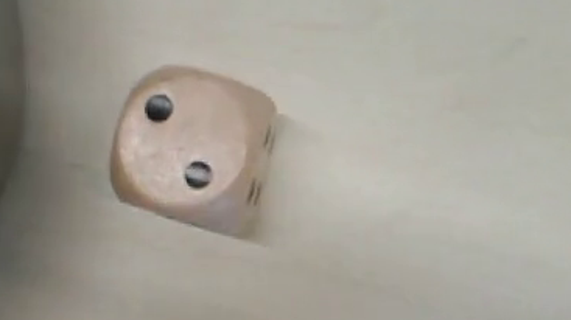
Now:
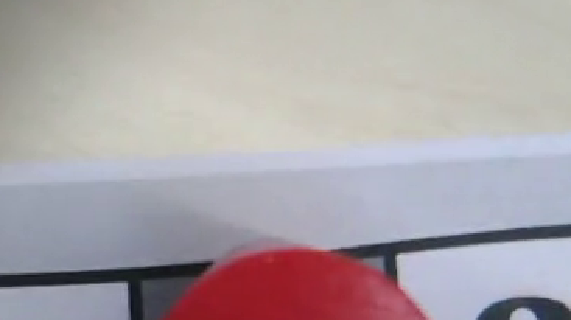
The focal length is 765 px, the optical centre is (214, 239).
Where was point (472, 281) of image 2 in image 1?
out of view
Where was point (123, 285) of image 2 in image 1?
out of view
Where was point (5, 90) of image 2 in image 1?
out of view
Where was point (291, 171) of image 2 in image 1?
out of view
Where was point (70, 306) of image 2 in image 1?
out of view
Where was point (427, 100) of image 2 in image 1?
out of view
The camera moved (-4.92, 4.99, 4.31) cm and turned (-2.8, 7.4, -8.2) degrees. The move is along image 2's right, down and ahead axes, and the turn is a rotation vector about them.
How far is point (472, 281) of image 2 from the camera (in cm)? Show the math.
Match in image 1: out of view, so can't triangulate
Estimated depth: about 13.7 cm
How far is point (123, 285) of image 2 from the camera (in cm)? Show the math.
Match in image 1: out of view, so can't triangulate
Estimated depth: about 13.9 cm
